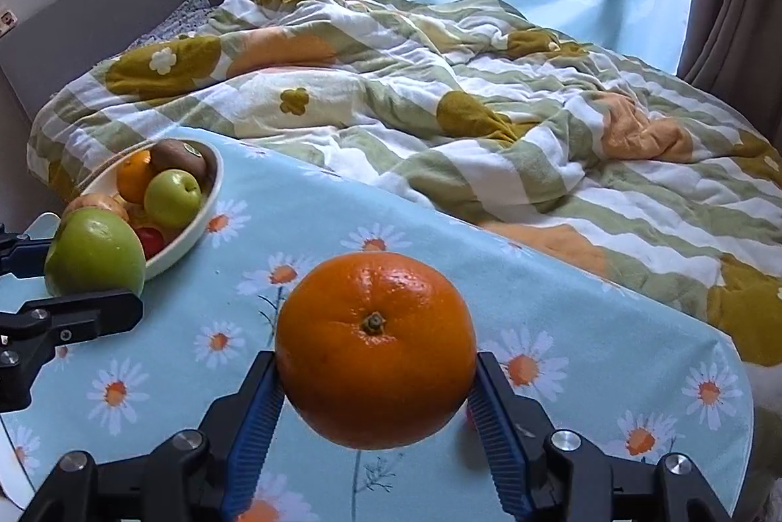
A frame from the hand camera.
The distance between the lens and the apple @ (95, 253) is fourteen centimetres.
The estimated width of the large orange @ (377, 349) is five centimetres.
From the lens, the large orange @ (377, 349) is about ten centimetres away.
